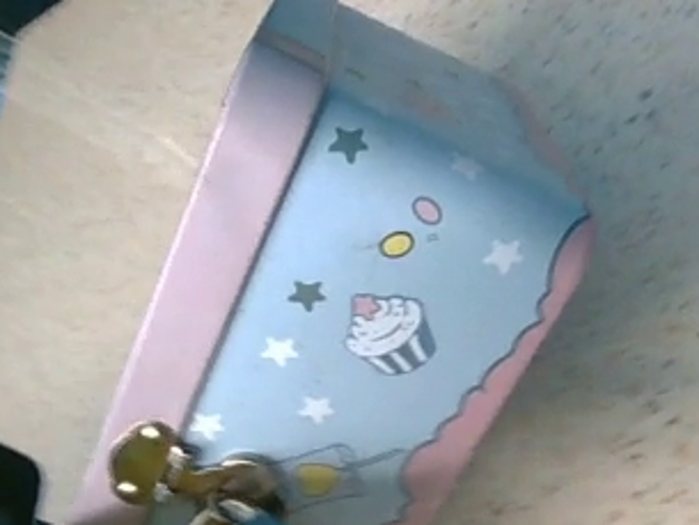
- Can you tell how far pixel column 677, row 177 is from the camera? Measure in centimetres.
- 27.7 cm.
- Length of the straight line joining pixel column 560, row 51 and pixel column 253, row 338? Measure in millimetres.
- 205 mm.
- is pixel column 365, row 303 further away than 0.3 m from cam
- No.
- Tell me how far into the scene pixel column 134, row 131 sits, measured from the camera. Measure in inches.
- 22.2 in.
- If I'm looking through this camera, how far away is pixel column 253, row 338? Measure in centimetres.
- 17.5 cm.
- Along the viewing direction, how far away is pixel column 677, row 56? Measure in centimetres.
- 29.5 cm.
